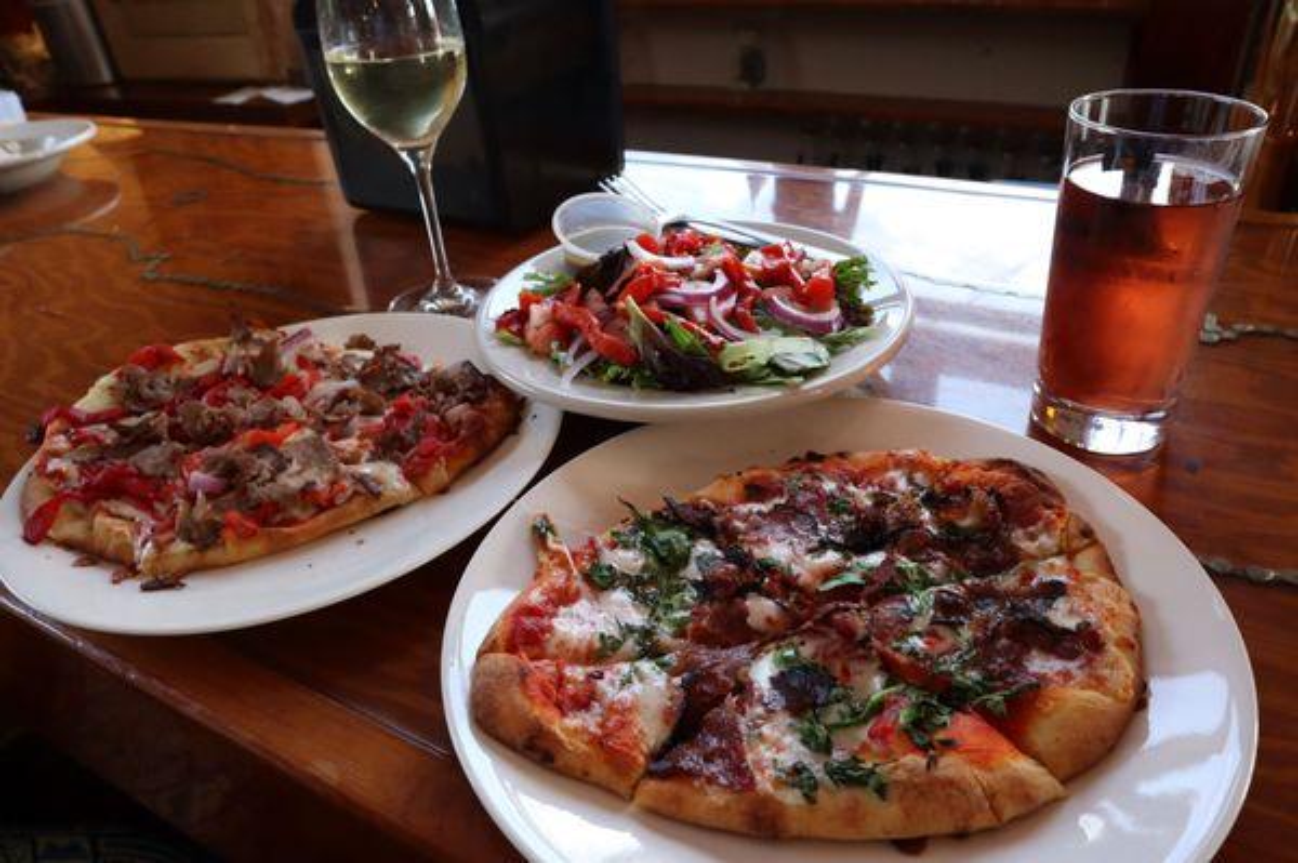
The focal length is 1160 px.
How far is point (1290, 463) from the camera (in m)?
0.53
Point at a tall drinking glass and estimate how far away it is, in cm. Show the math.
Location: (1136, 256)
Edges: (1089, 450), (1180, 91)
Span in the image = sqrt((1180 - 1089)^2 + (450 - 91)^2) = 370 px
Actual span: about 16.5 cm
Depth = focal length * actual span / span in the image = 1160 * 16.5 / 370 = 51.7 cm
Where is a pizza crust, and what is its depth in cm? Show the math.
Location: (914, 775)
Edges: (485, 729), (1134, 658)
Span in the image = sqrt((1134 - 485)^2 + (729 - 658)^2) = 653 px
Actual span: about 21.7 cm
Depth = focal length * actual span / span in the image = 1160 * 21.7 / 653 = 38.5 cm
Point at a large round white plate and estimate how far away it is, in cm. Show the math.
Location: (695, 401)
Edges: (487, 366), (907, 332)
Span in the image = sqrt((907 - 487)^2 + (366 - 332)^2) = 421 px
Actual span: about 19.2 cm
Depth = focal length * actual span / span in the image = 1160 * 19.2 / 421 = 52.9 cm
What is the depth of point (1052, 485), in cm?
47.3
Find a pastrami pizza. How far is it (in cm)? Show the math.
Location: (823, 647)
Edges: (479, 667), (1134, 634)
Span in the image = sqrt((1134 - 479)^2 + (667 - 634)^2) = 656 px
Actual span: about 23.9 cm
Depth = focal length * actual span / span in the image = 1160 * 23.9 / 656 = 42.3 cm
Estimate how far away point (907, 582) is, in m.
0.45
